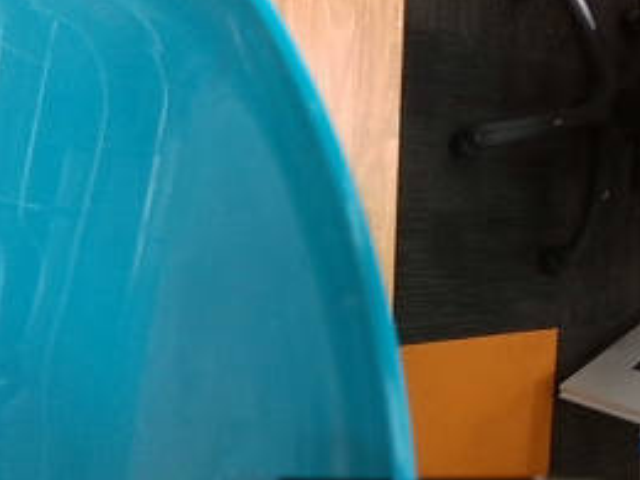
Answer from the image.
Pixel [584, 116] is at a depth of 142.7 cm.
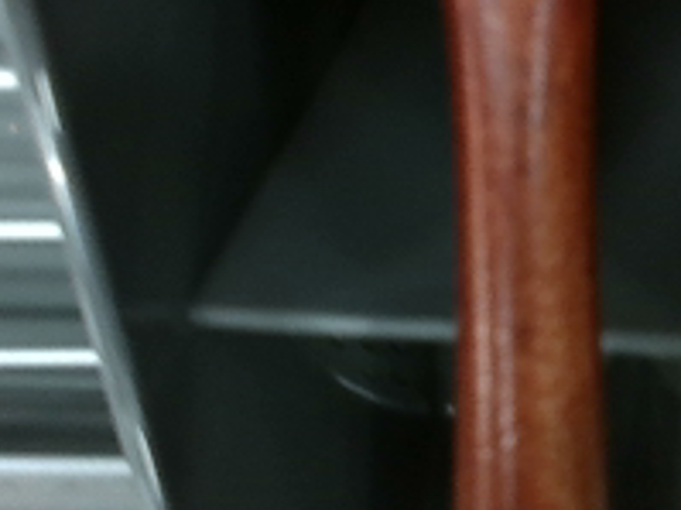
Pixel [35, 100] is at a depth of 6.3 cm.
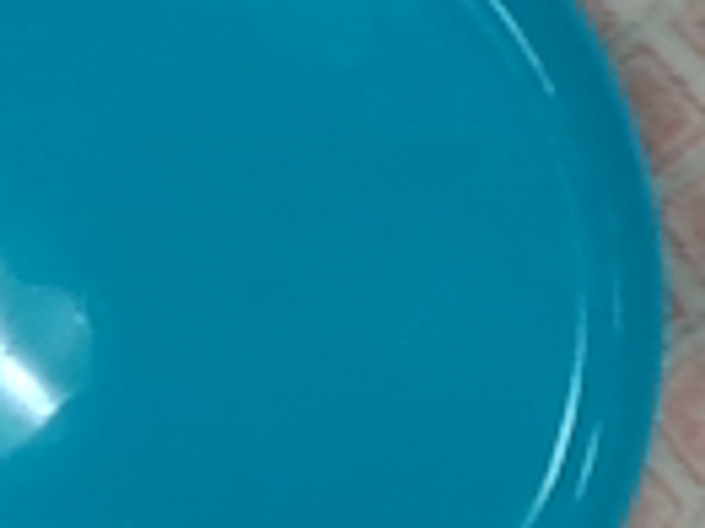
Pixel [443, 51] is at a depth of 26.2 cm.
